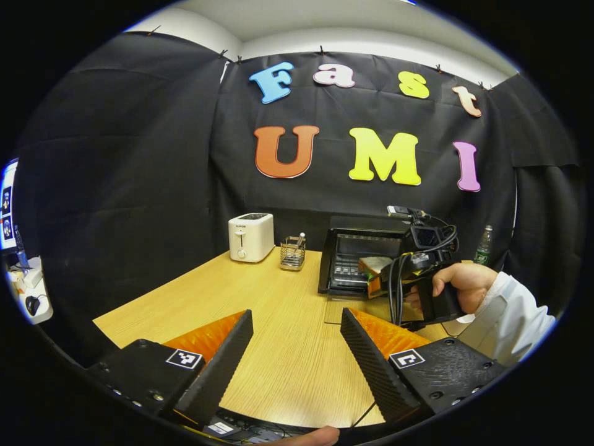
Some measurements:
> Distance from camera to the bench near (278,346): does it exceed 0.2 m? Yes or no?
Yes.
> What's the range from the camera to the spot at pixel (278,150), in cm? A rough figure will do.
88
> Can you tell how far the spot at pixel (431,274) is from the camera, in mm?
256
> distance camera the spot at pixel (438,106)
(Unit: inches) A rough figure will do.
26
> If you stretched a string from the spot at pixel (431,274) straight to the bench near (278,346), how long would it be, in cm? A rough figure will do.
29
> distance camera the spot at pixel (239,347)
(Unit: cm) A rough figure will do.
10
